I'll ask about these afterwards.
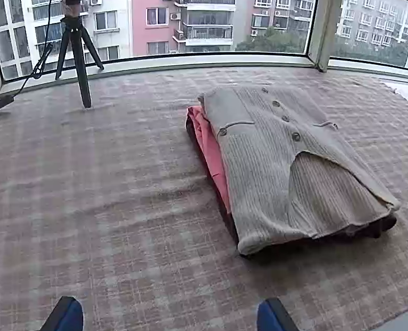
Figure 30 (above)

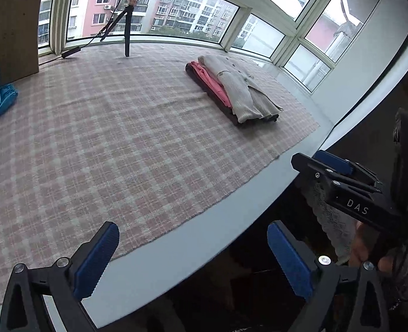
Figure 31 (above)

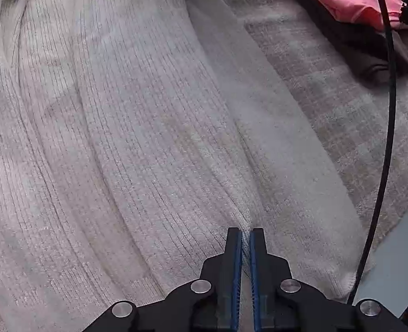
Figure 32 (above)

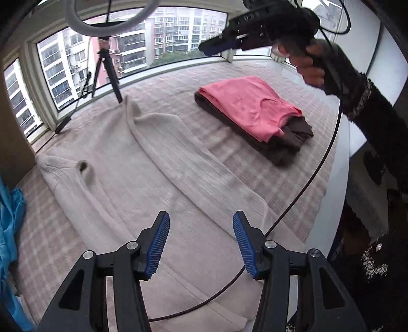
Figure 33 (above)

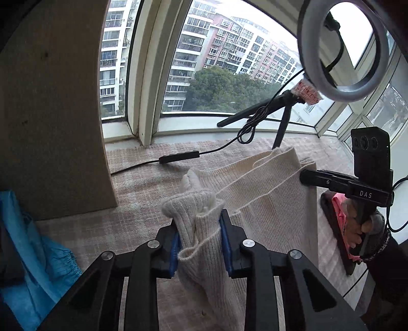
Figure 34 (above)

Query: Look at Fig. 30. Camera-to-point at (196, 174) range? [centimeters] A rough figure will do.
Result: 49
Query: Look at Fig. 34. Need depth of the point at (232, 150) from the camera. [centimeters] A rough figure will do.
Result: 34
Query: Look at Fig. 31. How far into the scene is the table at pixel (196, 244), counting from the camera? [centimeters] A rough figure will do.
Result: 27
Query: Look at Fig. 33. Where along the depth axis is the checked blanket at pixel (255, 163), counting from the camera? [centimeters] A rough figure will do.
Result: 30
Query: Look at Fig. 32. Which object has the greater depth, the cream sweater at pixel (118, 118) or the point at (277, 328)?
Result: cream sweater at pixel (118, 118)
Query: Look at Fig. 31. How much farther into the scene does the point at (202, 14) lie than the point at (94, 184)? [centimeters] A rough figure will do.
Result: 40
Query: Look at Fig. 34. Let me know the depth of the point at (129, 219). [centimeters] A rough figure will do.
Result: 19
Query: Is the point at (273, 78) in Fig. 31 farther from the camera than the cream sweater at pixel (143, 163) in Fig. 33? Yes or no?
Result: Yes
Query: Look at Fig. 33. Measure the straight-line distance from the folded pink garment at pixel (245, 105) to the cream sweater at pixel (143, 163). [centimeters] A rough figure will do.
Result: 25
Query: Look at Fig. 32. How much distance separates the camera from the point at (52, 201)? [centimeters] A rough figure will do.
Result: 14
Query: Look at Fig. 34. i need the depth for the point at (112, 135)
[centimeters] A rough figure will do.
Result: 24
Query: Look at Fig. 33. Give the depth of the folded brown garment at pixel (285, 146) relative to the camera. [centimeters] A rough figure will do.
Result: 30
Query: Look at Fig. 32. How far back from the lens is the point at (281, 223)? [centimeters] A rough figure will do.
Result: 15
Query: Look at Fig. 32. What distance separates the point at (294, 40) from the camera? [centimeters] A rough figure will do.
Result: 22
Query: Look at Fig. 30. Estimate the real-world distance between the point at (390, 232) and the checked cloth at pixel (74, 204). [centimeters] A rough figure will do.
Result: 48
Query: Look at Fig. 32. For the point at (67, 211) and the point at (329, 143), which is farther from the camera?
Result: point at (329, 143)
